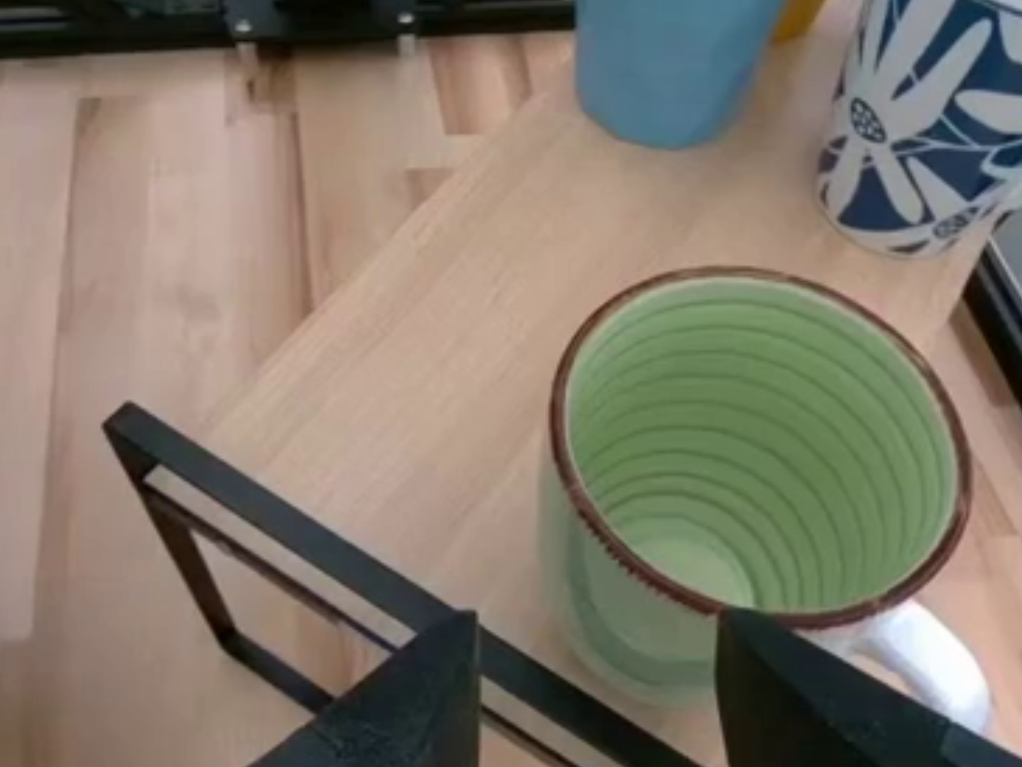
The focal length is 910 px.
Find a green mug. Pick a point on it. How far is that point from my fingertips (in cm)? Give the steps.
Where the fingertips would meet: at (607, 641), depth ~ 10.9 cm
Green mug: at (757, 480), depth ~ 24.5 cm
Forward = object depth - fingertip depth = 24.5 - 10.9 = 13.6 cm
Right of the fingertips ~ 5.4 cm
Down from the fingertips ~ -2.0 cm
Total distance = sqrt(forward**2 + right**2 + down**2) = sqrt(13.6**2 + 5.4**2 + (-2.0)**2) = 14.8 cm
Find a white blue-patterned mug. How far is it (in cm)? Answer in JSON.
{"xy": [987, 57], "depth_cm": 28.0}
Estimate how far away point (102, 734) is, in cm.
39.5
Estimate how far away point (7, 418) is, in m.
0.47
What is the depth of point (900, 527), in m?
0.20
